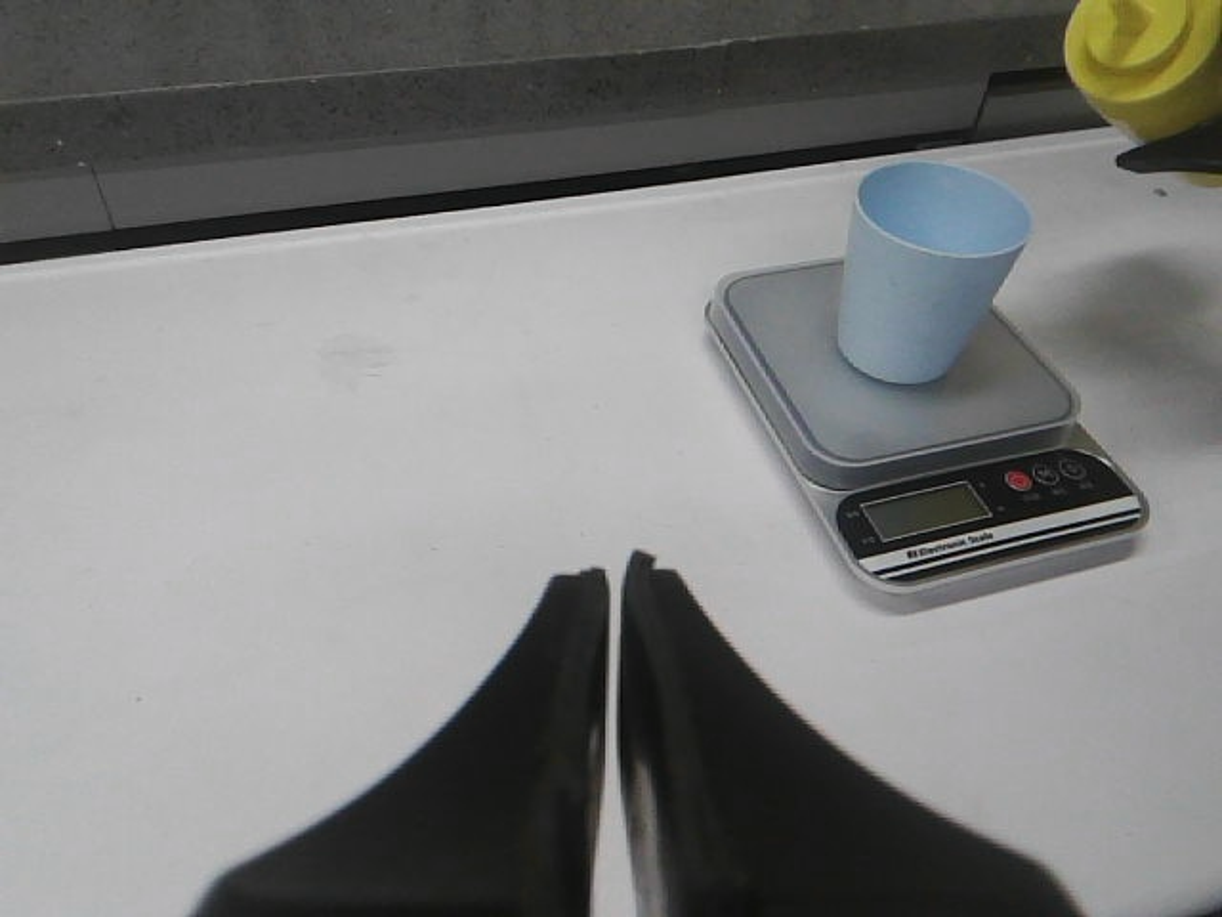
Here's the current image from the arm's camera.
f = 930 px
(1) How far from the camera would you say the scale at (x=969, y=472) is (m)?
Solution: 0.429
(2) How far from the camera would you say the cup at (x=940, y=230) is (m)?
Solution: 0.440
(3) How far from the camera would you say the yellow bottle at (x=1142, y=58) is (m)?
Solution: 0.378
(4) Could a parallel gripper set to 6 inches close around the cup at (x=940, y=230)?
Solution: Yes.
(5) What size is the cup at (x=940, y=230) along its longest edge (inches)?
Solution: 4.0
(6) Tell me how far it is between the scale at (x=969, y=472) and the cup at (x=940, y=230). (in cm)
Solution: 11.4
